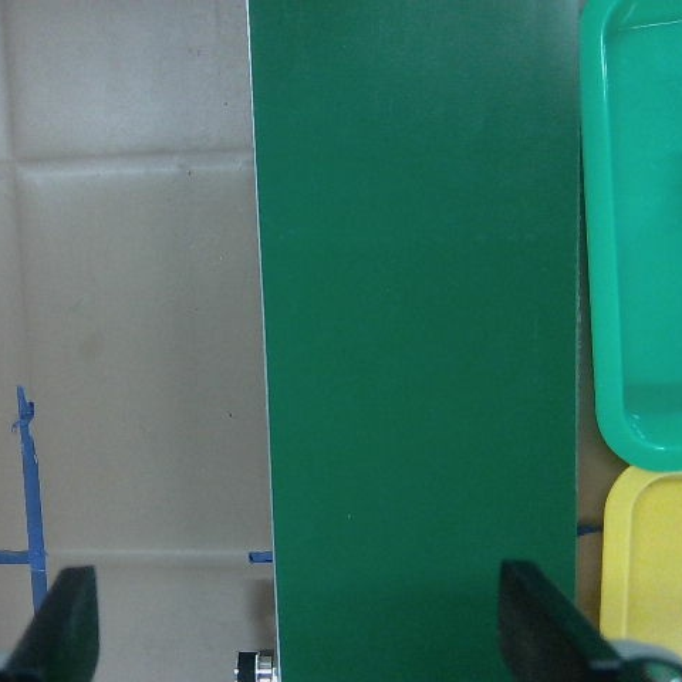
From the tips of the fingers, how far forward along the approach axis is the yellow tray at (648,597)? roughly 21.8 centimetres
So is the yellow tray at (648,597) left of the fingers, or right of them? right
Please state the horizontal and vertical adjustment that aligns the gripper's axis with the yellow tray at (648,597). right by 22.6 centimetres; down by 11.5 centimetres
